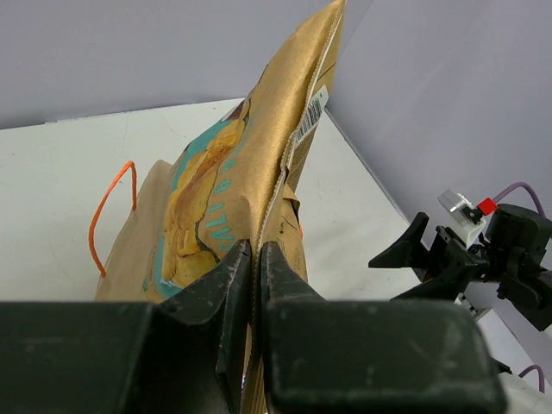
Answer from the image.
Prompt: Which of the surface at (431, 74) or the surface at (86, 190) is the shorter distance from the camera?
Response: For the surface at (431, 74) versus the surface at (86, 190), closer to the camera is the surface at (86, 190).

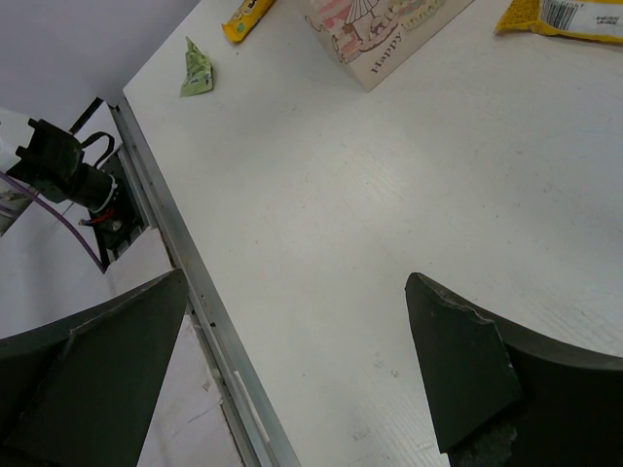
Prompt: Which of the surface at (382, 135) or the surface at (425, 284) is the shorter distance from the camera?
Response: For the surface at (382, 135) versus the surface at (425, 284), closer to the camera is the surface at (425, 284).

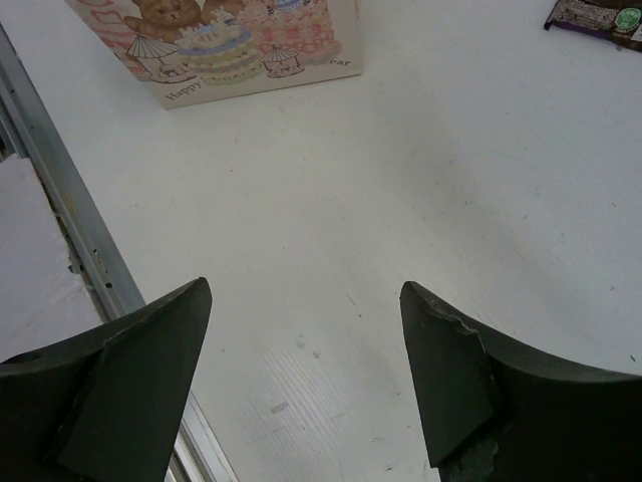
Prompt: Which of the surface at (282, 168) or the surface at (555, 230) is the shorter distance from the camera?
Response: For the surface at (282, 168) versus the surface at (555, 230), closer to the camera is the surface at (555, 230).

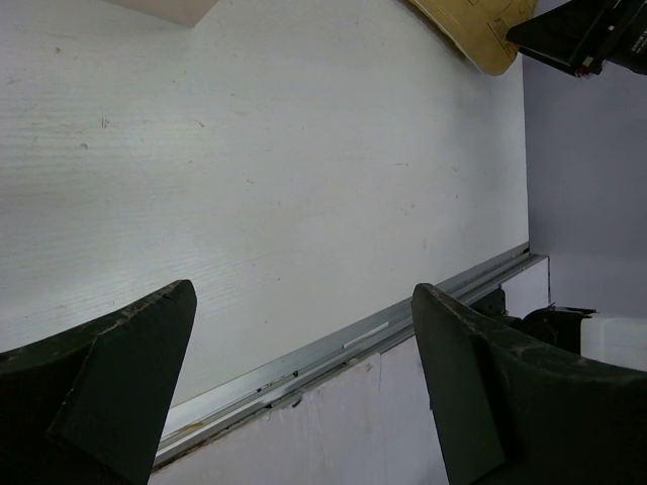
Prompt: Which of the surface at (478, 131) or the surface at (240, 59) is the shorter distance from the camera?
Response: For the surface at (478, 131) versus the surface at (240, 59), closer to the camera is the surface at (240, 59).

